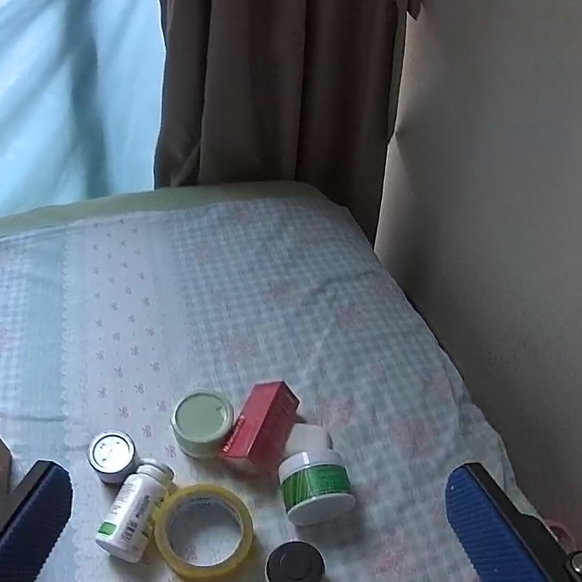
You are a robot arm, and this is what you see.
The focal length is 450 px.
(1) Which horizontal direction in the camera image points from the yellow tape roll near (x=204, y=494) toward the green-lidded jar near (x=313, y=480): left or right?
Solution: right
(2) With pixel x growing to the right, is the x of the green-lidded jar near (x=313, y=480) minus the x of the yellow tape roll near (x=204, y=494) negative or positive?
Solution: positive
